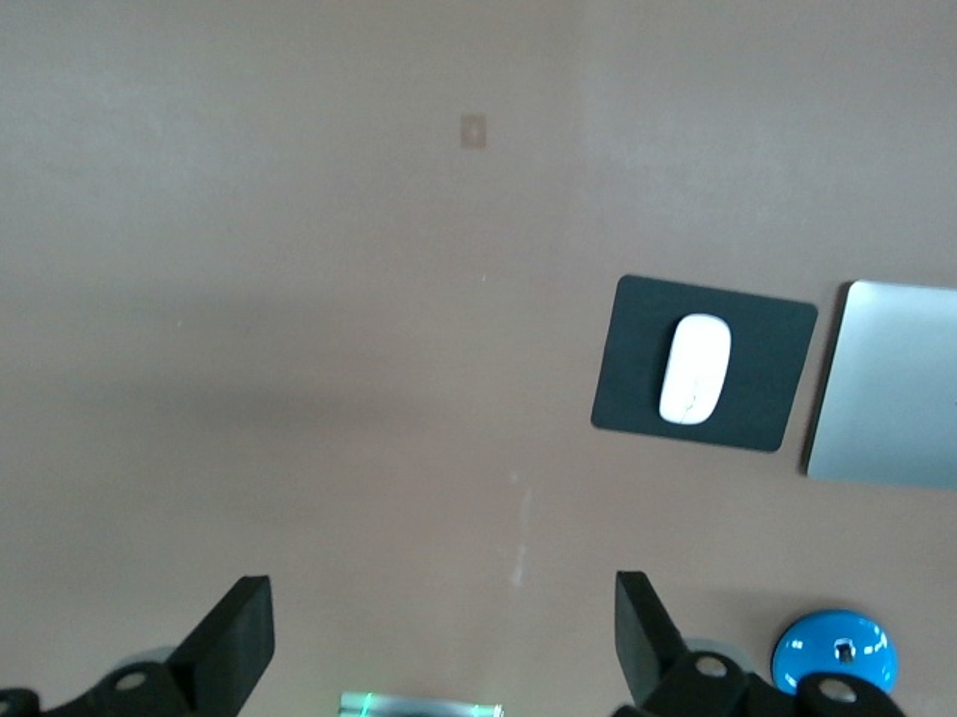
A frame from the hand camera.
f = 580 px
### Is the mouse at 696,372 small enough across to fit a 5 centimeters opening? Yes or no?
no

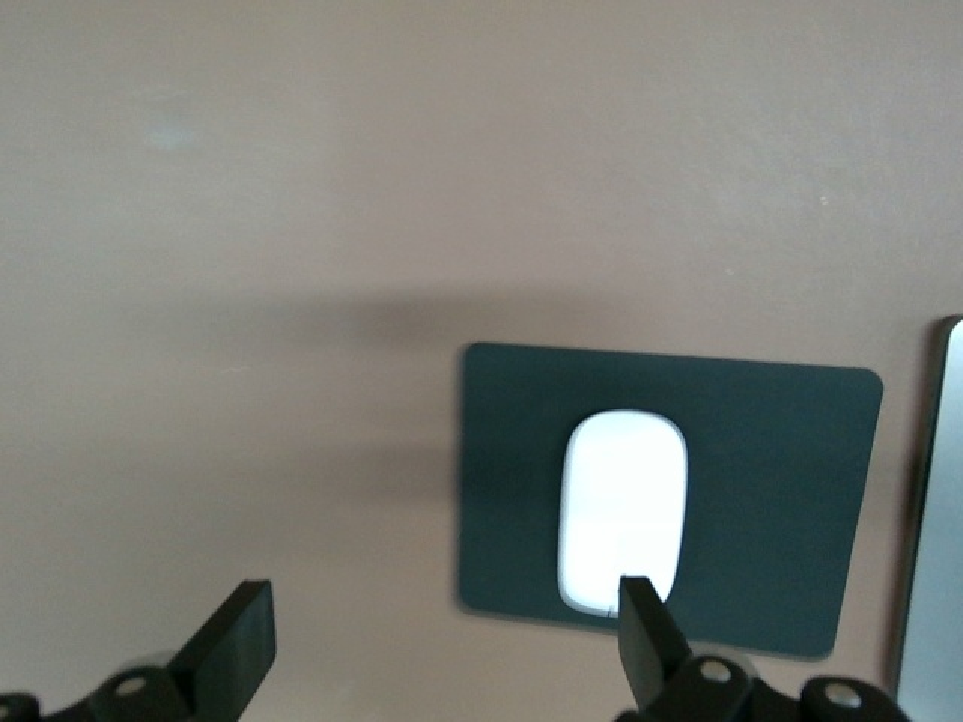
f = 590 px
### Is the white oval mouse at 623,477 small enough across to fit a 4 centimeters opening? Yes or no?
no

